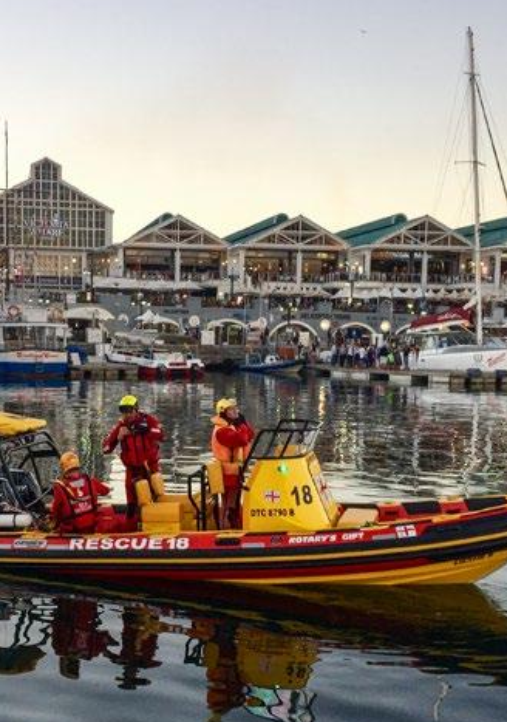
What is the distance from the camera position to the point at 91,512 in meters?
13.1

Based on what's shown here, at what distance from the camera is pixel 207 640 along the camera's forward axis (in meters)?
10.6

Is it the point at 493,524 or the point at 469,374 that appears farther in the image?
the point at 469,374

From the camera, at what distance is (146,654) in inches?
400

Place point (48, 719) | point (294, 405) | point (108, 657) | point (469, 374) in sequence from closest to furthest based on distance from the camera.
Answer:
point (48, 719), point (108, 657), point (294, 405), point (469, 374)

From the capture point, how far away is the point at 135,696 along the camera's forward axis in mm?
8938

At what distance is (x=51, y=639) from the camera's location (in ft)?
35.1

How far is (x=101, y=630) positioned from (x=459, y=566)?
4723mm

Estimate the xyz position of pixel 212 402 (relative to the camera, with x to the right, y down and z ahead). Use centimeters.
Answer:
(-204, 209, 4582)

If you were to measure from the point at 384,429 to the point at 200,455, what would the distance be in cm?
1068

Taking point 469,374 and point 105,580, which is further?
point 469,374

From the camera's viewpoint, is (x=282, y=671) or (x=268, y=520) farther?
(x=268, y=520)

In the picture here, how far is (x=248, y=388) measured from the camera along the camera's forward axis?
56.6 meters

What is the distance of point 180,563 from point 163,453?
15021 mm

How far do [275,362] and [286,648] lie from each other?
60840 mm

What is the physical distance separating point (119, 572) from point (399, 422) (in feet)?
86.3

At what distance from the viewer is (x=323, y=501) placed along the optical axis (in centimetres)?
1282

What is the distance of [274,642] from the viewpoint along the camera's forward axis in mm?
10584

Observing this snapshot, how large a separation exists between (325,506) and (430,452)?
53.8 ft

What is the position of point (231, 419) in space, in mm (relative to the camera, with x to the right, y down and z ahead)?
(-319, 838, 13080)

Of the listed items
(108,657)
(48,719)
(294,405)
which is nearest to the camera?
(48,719)

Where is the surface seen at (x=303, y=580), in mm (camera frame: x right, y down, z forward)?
(671, 2931, 12205)

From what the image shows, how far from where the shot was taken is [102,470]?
24.4m
